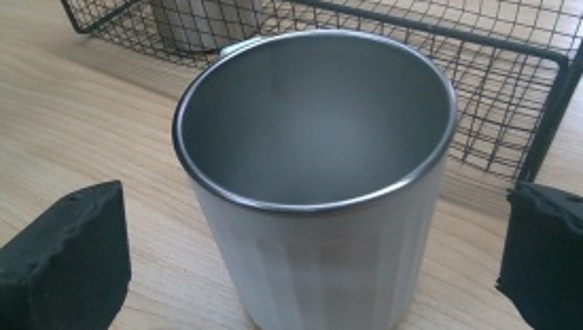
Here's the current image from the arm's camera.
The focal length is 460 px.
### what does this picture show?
an open gripper with dark jaws is positioned around an empty silver-grey metal cup on a light wood surface, with a black wire basket behind it.

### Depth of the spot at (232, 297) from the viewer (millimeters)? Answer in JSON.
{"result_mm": 212}

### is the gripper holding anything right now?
no, its jaws are open and empty

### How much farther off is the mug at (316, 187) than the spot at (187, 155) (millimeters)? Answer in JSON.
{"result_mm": 83}

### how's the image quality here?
a bit soft and grainy, but well lit

